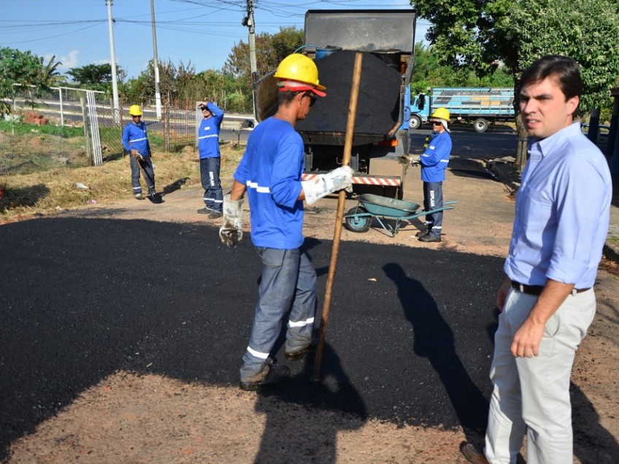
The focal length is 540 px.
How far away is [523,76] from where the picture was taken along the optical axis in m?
2.16

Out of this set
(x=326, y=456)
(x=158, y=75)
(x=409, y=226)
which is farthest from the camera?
(x=158, y=75)

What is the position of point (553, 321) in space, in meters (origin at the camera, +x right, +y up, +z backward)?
(0.97, -0.36, -2.13)

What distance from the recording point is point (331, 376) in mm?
3679

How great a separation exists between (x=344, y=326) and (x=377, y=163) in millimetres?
4658

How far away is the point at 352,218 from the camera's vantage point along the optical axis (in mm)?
7883

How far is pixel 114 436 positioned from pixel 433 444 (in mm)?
1782

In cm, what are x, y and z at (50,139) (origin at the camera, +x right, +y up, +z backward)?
(-754, 269, -1577)

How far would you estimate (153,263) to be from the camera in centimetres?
611

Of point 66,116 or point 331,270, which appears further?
point 66,116

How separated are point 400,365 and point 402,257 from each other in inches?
114

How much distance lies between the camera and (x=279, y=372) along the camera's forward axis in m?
3.56

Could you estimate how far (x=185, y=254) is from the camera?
21.2 ft

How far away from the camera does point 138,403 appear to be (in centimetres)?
337

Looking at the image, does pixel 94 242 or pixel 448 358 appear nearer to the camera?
pixel 448 358

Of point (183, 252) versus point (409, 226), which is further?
point (409, 226)

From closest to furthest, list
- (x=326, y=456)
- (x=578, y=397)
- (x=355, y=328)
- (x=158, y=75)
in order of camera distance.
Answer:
(x=326, y=456) < (x=578, y=397) < (x=355, y=328) < (x=158, y=75)

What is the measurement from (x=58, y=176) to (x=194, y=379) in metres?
9.70

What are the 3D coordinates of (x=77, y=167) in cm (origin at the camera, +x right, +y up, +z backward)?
(-580, 162, -1354)

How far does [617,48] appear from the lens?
1095cm

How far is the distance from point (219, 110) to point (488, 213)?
199 inches

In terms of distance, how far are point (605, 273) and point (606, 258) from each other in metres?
0.80

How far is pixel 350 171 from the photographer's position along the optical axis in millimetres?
3271
